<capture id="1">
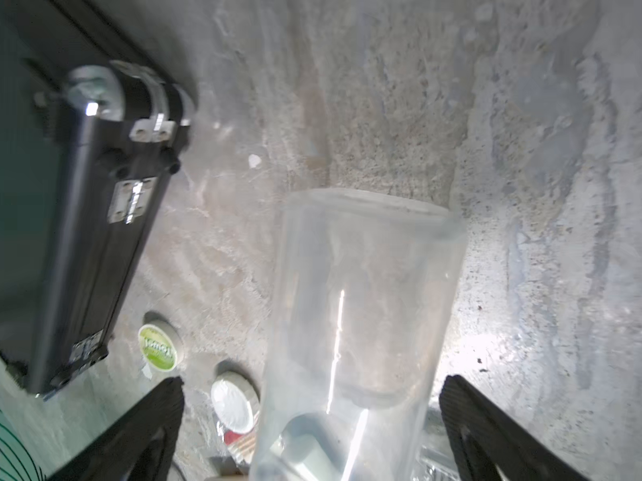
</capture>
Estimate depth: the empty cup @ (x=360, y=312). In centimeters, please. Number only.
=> 15.8
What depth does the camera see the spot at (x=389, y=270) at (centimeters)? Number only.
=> 14.8
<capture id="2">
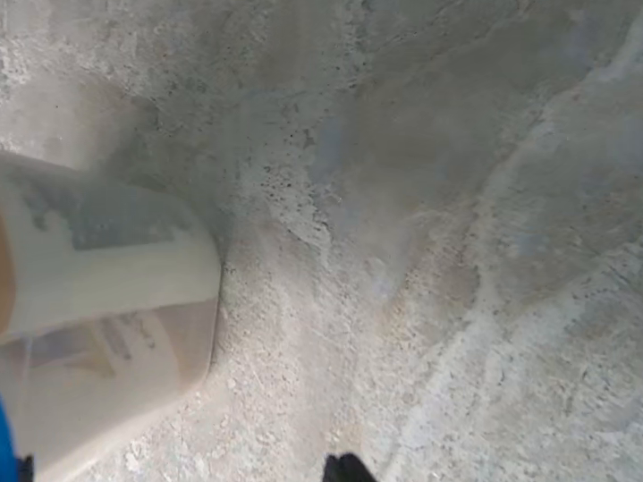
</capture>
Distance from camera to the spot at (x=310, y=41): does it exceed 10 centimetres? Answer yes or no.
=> yes
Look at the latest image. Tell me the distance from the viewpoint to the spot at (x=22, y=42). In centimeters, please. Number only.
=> 20.7
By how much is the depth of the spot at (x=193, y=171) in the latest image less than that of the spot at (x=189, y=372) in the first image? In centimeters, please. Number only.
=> 4.9
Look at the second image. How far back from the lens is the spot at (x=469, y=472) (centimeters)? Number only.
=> 18.4
